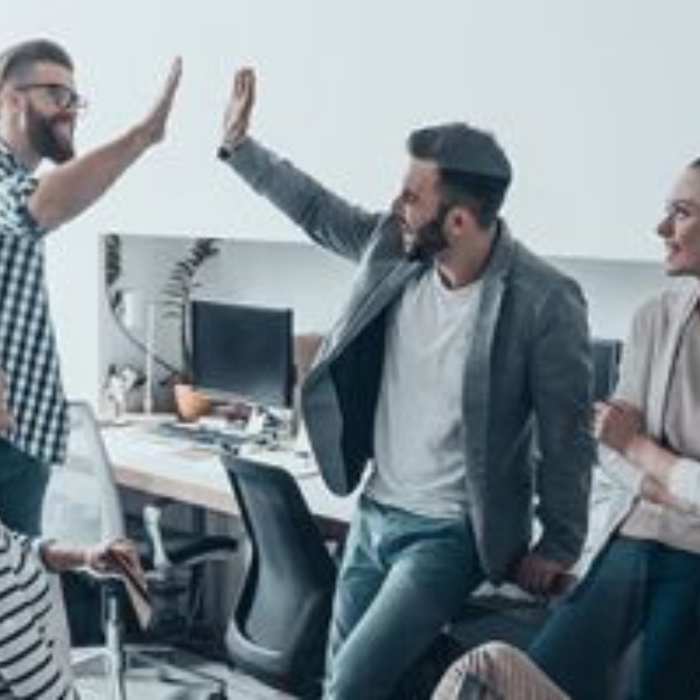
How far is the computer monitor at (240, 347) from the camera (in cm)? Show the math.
Edge pixels: (184, 354), (294, 354)
Actual size ≈ 18.6 cm
Size in pixels = 294 - 184 = 110 px
Focal length ≈ 1250 px
Depth = focal length × actual size / size in pixels = 1250 × 18.6 / 110 = 211.4 cm
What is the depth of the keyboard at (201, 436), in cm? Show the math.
Edge pixels: (155, 425), (246, 444)
Actual size ≈ 16.9 cm
Size in pixels = √((246 - 155)² + (444 - 425)²) = 93 px
Depth = focal length × actual size / size in pixels = 1250 × 16.9 / 93 = 227.2 cm
